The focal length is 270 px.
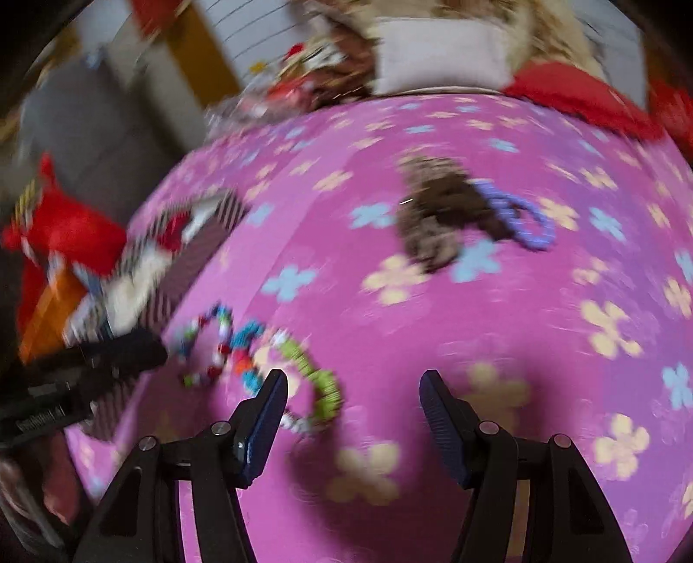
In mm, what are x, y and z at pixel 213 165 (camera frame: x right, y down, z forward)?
(-356, -373, 563)

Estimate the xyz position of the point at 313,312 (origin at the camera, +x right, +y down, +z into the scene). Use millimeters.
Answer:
(-24, 4, 182)

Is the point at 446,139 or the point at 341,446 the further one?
the point at 446,139

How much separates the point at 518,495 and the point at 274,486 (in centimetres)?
12.8

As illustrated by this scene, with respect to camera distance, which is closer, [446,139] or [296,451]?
[296,451]

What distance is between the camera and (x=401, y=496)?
10.3 cm

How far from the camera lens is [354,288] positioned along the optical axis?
7.19 inches

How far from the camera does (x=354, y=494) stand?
0.361ft

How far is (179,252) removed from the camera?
0.764 ft

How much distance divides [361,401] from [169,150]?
1781 mm

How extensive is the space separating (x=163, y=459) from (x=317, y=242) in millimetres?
198

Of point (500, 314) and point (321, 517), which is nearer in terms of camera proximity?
point (321, 517)

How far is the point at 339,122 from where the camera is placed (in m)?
0.428

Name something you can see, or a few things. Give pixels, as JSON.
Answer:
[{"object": "green bracelet", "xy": [321, 386]}]

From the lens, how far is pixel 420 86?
546 millimetres

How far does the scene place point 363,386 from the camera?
143 mm

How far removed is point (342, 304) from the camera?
0.585ft

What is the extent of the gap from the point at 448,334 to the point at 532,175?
0.663 feet
